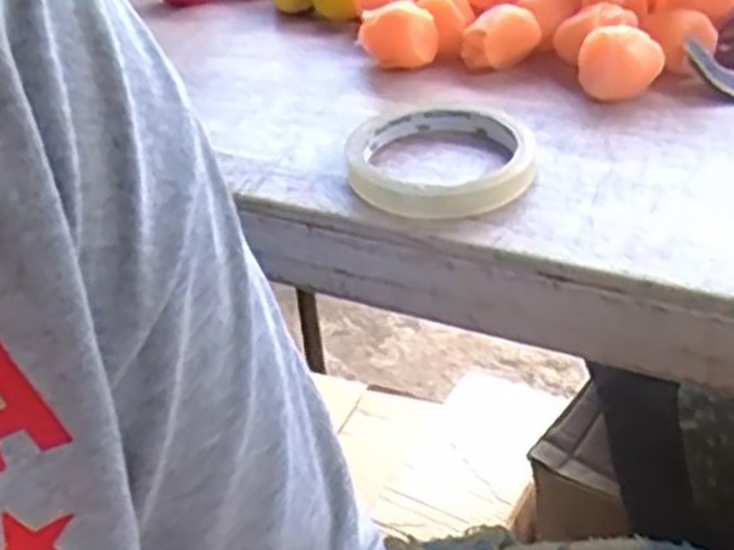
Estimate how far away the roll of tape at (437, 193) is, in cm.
45.9
